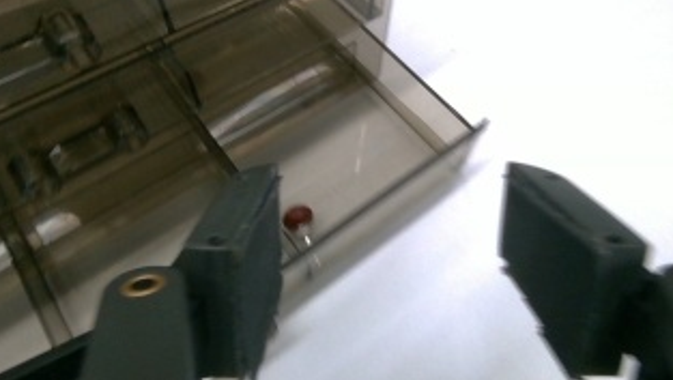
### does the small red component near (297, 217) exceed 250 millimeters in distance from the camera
no

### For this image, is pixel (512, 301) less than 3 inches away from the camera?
no

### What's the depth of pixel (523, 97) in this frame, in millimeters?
Pixel (523, 97) sits about 211 millimeters away.

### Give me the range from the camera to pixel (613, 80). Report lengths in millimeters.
Close to 218 millimeters.

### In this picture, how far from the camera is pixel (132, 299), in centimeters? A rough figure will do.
Depth: 7 centimeters.

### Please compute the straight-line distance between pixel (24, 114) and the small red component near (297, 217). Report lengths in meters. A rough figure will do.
Best guess: 0.09 meters.

